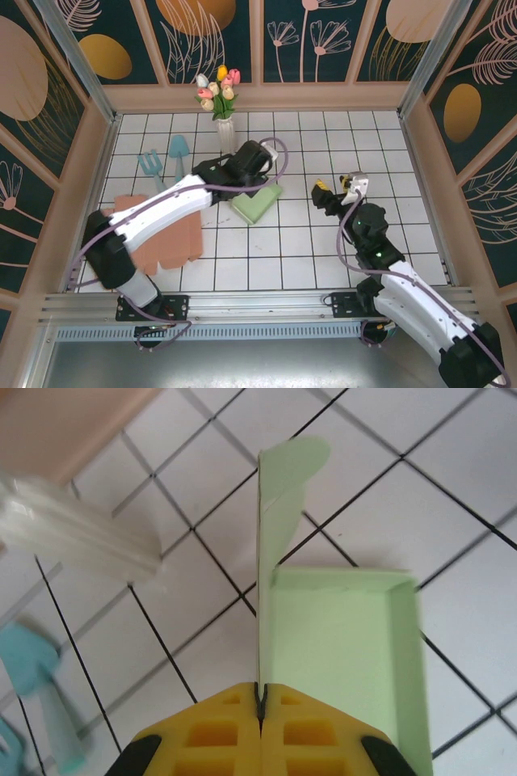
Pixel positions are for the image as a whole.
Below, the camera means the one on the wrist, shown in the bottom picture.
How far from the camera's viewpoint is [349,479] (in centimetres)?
30.8

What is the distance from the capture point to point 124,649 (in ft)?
1.155

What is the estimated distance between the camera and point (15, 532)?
22.5 centimetres

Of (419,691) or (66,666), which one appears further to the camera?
(66,666)

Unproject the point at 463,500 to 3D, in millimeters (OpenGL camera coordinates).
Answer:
(176, 71, -269)

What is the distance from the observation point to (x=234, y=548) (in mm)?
333

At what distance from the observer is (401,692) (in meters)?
0.253

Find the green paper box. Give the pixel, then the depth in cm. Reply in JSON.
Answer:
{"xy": [339, 655], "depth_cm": 27.1}

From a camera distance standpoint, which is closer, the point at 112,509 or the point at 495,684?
the point at 495,684

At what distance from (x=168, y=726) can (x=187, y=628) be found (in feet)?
0.885

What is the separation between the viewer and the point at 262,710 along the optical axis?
7.4cm

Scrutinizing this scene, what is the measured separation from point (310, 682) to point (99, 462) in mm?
398

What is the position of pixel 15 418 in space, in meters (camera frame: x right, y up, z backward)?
(-0.294, 0.201, -0.386)

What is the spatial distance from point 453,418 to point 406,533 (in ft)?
0.382

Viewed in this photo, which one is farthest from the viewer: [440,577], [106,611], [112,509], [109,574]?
[112,509]

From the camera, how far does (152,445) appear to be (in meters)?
0.406

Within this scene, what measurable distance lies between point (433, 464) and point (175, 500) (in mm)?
269

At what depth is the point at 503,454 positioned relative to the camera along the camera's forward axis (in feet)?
0.875
